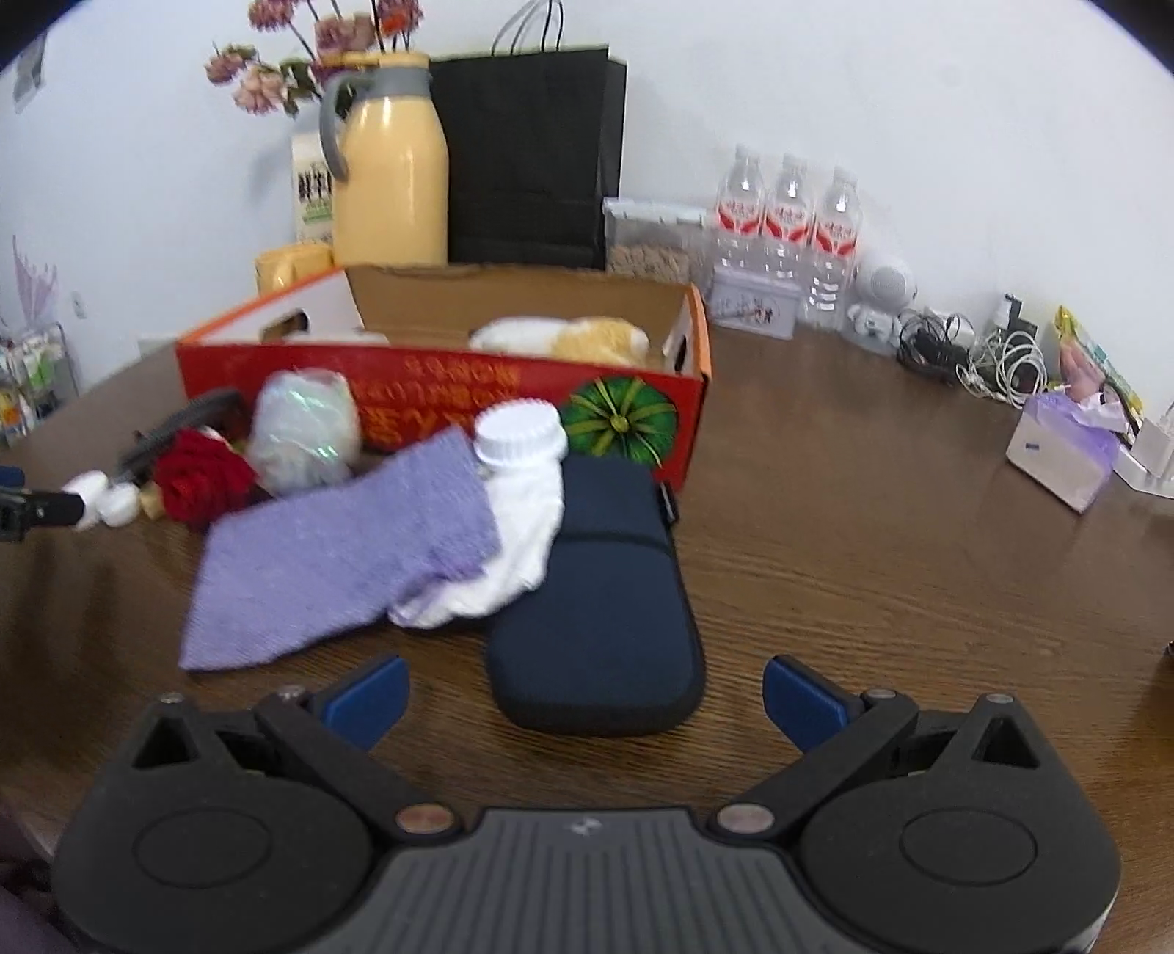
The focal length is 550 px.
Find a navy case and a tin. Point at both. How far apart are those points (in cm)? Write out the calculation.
Navy case: pixel (599, 595), depth ~ 18.4 cm
Tin: pixel (756, 305), depth ~ 55.7 cm
Gap across the image ~ 33.3 cm
Depth gap = 55.7 - 18.4 = 37.3 cm
Straight-line distance = sqrt(gap across the image**2 + depth gap**2) = sqrt(33.3**2 + 37.3**2) = 50.0 cm
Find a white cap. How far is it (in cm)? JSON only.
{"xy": [519, 434], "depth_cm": 21.8}
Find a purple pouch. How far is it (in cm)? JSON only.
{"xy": [345, 551], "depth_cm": 21.3}
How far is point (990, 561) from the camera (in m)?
0.27
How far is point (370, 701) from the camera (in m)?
0.11
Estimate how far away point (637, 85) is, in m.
0.54
